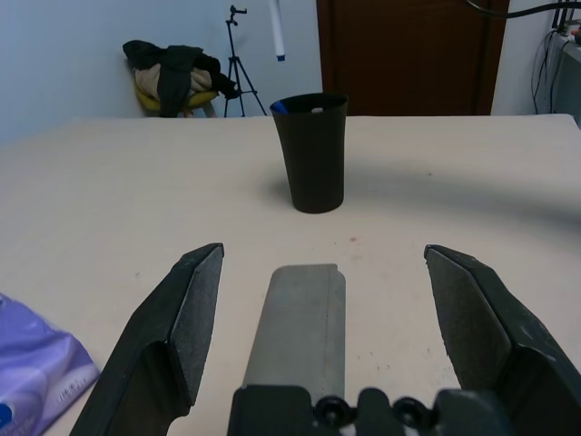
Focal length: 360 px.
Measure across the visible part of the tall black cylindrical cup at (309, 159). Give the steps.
True span ≈ 13.0 cm
Edges: (309, 94), (309, 213)
Span in the image = 213 - 94 = 119 px
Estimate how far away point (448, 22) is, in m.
1.751
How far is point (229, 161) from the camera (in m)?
0.568
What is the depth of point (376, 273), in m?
0.298
